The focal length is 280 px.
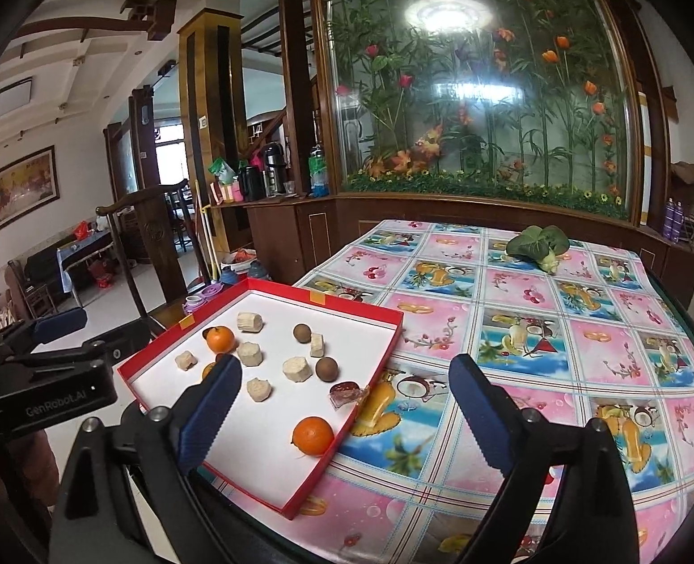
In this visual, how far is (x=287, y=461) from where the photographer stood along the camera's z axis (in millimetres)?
186

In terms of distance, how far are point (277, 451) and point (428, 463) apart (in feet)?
0.406

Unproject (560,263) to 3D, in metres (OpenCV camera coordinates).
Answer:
(0.472, -0.042, 0.471)

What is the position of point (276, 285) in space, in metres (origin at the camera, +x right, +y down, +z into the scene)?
(-0.107, 0.005, 0.407)

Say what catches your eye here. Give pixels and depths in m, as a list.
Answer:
- worktop (548, 310): 0.337 m

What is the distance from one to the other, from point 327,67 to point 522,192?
1277mm

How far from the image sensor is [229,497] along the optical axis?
15.2 cm

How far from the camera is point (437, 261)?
531 millimetres

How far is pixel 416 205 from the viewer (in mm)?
1367

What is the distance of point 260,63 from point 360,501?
5.009 m

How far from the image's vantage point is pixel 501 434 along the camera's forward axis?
62 millimetres

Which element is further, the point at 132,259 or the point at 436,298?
the point at 132,259

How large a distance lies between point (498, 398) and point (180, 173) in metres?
5.471

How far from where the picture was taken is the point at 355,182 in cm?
154.4

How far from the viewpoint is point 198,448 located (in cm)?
6.4

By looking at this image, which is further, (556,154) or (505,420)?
(556,154)

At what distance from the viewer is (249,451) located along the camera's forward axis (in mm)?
191

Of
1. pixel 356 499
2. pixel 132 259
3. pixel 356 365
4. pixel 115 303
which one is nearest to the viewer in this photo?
pixel 356 499
